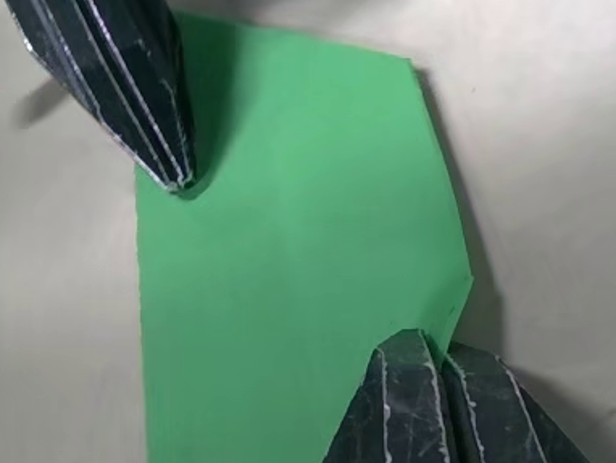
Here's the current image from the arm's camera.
> Where along the depth axis is the point at 255,350, counting from the camera in cm? Number only.
11.5
> Please tell me the depth of the point at 355,218 as seen from the camera. In cm, please. Number only.
11.6
> Tell me if the point at 523,276 is beyond 6 centimeters from the camera.
yes
> So which is further, the point at 552,368 or the point at 74,241?
point at 74,241
> Which of the point at 542,415 and the point at 10,291 is at the front, depth-wise?
point at 542,415
> what's the real distance the point at 552,368 to the point at 355,218
In cm, please. Number only.
4.5
> What distance separates the point at 74,241 from the point at 523,276 in cm? Number only.
10.8
